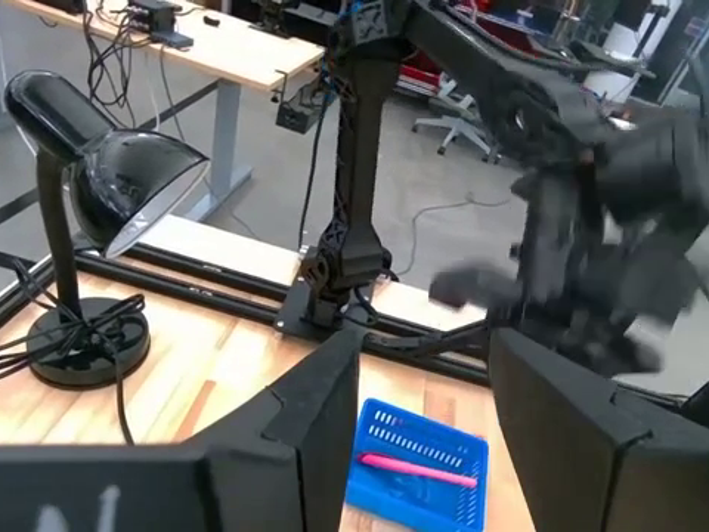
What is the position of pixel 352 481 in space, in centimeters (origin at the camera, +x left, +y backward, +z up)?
(0.2, -49.6, -22.4)

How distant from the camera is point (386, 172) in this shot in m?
3.267

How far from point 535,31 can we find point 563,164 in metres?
4.138

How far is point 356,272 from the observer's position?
62.7cm

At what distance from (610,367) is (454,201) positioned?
2916 mm

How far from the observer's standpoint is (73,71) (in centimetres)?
316.0

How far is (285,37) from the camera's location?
223.8 centimetres

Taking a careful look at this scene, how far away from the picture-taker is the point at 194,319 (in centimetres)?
67.4

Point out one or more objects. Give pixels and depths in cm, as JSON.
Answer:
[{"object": "pink marker", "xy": [417, 464], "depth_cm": 54.1}]

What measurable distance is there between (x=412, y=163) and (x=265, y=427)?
3543 mm

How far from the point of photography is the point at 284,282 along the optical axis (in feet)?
2.491

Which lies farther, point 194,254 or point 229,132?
point 229,132

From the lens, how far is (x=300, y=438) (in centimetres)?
6.0

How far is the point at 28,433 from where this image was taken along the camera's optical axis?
502mm

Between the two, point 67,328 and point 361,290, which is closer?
point 67,328

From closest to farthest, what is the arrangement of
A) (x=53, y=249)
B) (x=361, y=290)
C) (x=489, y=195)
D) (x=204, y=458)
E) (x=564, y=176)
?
(x=204, y=458) → (x=564, y=176) → (x=53, y=249) → (x=361, y=290) → (x=489, y=195)

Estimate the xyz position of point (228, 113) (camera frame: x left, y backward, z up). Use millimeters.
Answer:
(565, -2194, 688)

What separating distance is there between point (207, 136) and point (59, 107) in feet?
8.693
